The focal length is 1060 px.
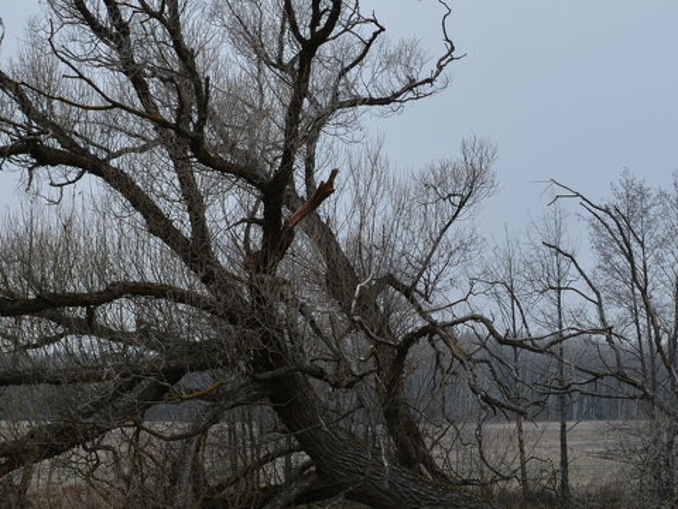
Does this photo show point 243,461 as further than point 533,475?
No

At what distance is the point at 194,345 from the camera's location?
860 centimetres

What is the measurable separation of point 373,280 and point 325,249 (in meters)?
0.53

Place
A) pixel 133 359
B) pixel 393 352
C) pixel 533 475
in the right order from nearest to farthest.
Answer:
pixel 133 359, pixel 393 352, pixel 533 475

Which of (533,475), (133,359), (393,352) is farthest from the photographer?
(533,475)

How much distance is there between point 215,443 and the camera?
34.0 feet

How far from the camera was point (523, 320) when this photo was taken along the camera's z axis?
43.4 ft

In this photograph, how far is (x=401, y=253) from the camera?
11533 millimetres

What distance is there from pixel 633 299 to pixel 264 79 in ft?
46.9

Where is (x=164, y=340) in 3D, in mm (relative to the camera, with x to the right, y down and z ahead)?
(-1427, 700, 8629)

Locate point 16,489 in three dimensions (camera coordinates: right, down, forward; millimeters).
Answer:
(-2694, 1964, 8780)

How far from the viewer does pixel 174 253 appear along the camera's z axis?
9093 mm

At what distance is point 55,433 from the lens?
330 inches

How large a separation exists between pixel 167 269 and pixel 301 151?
5.20ft

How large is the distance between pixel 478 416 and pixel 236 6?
4991 millimetres

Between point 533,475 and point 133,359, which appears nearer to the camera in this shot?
point 133,359

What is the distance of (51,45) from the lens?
8788mm

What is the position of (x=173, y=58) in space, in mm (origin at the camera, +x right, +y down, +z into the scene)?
(-1442, -1697, 9230)

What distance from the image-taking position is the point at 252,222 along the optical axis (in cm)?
889

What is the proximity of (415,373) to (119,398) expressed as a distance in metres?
3.74

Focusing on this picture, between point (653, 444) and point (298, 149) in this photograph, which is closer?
point (298, 149)

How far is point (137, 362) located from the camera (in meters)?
8.45

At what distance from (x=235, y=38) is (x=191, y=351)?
3643 millimetres
